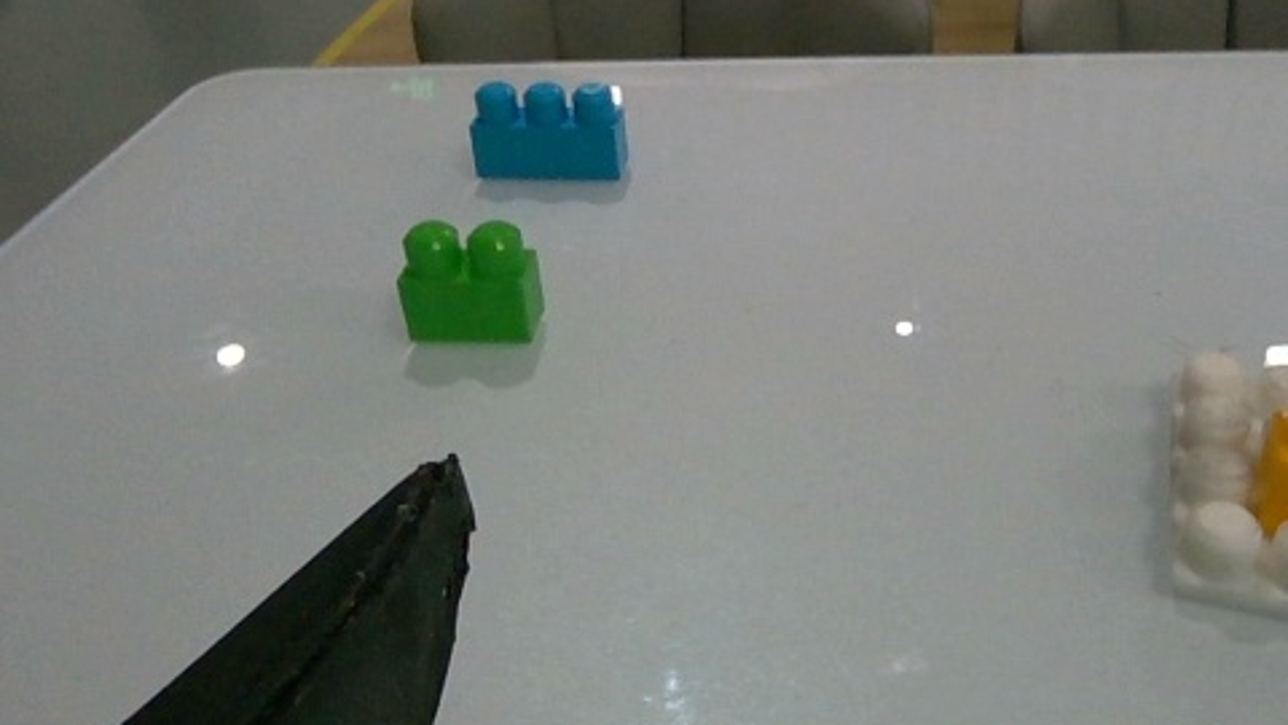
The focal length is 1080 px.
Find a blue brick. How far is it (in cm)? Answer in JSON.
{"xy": [538, 135], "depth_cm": 68.7}
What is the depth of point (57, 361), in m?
0.550
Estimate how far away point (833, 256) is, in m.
0.623
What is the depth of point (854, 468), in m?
0.467
